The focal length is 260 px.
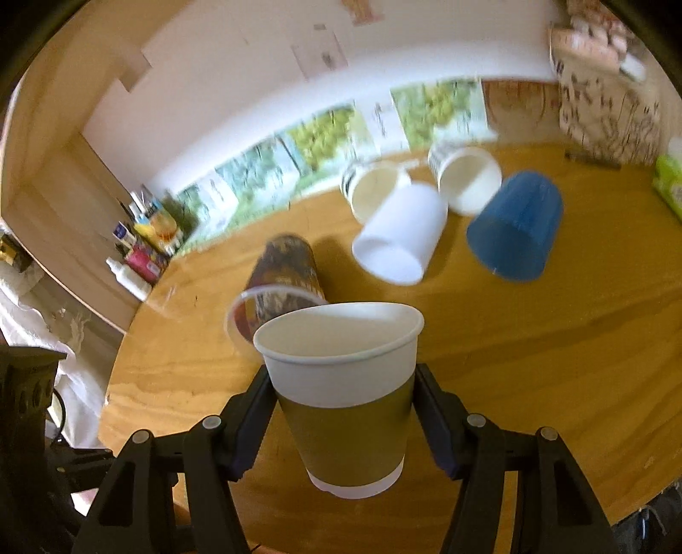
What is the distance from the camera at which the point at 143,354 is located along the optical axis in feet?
1.165

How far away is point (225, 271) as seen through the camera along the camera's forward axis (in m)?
0.369

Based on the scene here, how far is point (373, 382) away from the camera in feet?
0.254

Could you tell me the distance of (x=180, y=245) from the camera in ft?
1.709

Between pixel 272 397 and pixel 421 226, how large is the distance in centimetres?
17.0

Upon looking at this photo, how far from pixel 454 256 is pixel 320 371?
20.0cm

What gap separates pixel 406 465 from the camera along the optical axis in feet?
0.496

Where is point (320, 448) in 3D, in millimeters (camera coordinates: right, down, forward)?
(-10, 56, 89)

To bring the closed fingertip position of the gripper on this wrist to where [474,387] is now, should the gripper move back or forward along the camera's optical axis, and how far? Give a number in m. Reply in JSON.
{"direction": "forward", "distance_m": 0.034}

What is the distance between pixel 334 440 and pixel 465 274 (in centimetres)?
18.6

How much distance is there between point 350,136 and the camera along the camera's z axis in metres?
0.390

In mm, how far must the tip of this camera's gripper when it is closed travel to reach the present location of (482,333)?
117

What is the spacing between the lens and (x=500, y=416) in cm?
14.4

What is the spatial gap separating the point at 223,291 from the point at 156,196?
0.398 m

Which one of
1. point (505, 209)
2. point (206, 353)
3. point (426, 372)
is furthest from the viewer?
point (206, 353)

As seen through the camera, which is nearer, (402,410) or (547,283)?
(402,410)

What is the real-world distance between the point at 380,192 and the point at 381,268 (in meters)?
0.085

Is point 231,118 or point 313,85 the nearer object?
point 313,85

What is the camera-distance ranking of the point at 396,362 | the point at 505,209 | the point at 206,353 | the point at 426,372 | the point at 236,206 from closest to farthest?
the point at 396,362, the point at 426,372, the point at 505,209, the point at 206,353, the point at 236,206

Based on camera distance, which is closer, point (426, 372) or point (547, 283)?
point (426, 372)

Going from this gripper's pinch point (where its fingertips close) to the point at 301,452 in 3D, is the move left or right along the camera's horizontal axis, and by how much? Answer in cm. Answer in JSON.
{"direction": "left", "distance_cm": 2.0}

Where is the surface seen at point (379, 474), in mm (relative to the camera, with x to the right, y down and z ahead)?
(15, 75, 96)

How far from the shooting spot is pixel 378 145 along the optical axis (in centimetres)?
40.2

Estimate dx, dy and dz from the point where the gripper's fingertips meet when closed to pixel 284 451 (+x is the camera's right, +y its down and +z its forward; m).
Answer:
(-0.051, 0.086, 0.058)

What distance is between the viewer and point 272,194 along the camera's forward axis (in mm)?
458

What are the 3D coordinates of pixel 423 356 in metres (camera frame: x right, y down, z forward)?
(0.059, 0.042, 0.192)

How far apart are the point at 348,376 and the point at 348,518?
0.148m
